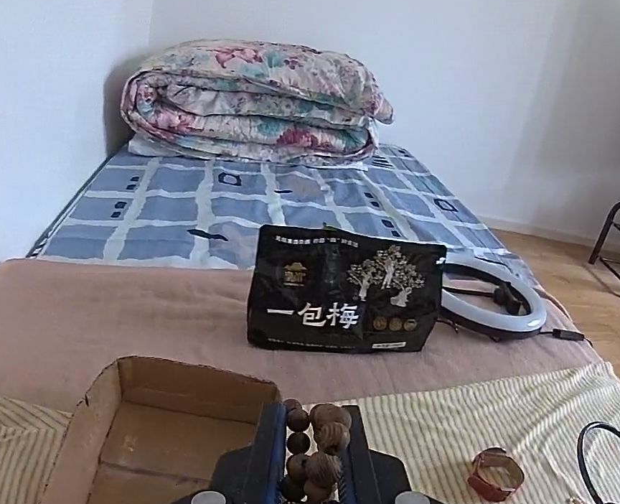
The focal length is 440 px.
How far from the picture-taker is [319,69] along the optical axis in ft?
3.640

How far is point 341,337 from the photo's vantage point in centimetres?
53.3

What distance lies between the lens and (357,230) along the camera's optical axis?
922 mm

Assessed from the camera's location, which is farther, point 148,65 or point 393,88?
point 393,88

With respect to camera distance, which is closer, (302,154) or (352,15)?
(302,154)

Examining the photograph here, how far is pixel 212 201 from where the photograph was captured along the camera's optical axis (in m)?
0.916

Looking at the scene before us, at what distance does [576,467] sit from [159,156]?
3.756 ft

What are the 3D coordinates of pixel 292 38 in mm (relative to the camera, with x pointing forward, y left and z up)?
(1490, 62, 785)

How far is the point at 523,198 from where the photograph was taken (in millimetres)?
1944

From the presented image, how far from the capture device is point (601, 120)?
1.768 meters

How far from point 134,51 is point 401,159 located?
97.2cm

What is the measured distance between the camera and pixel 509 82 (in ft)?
5.434

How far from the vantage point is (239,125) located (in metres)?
1.151

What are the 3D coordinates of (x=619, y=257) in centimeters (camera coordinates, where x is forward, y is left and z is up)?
(200.8, -170.0, 2.4)

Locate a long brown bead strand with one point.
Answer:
[314,477]

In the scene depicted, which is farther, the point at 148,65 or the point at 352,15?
the point at 352,15

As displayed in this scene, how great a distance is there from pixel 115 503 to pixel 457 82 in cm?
178.9

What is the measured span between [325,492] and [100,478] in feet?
1.046
